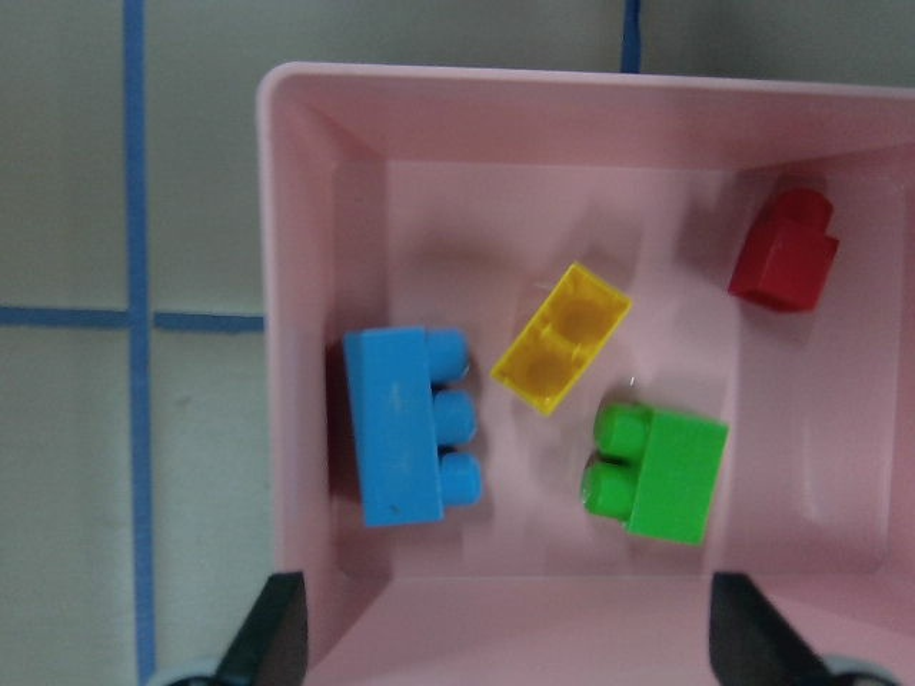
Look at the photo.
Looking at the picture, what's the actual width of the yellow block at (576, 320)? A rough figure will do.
39 mm
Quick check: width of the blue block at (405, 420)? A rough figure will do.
65 mm
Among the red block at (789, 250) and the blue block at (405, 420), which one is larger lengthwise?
The blue block
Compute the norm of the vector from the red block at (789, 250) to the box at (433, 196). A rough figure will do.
198 mm
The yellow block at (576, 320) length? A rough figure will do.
77 mm
